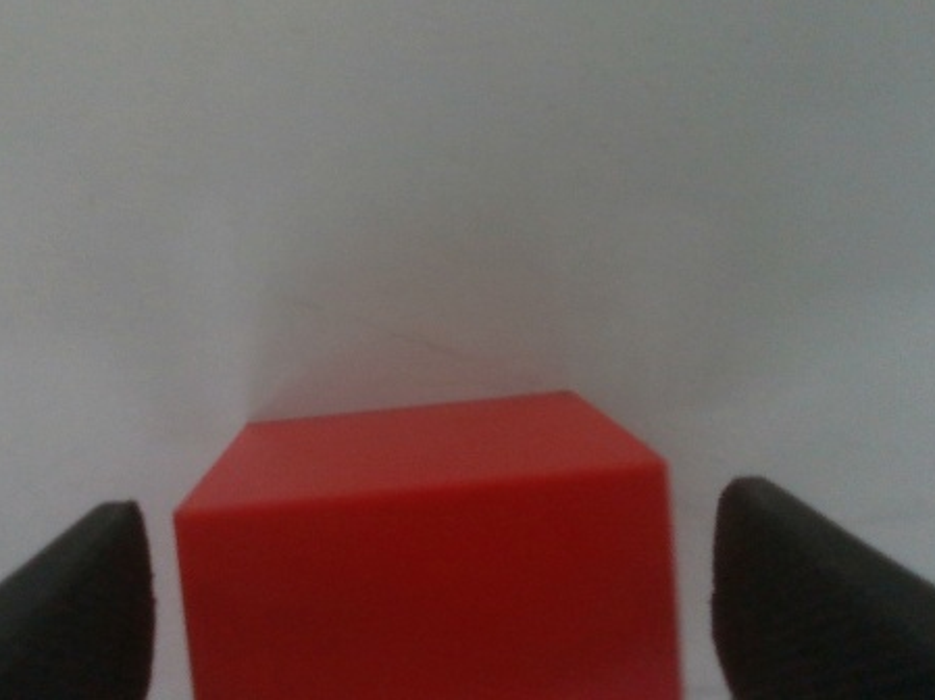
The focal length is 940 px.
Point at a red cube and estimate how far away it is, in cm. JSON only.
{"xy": [421, 565], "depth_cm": 10.3}
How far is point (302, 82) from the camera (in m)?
0.145
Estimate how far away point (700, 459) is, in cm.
15.0
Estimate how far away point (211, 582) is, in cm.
10.3
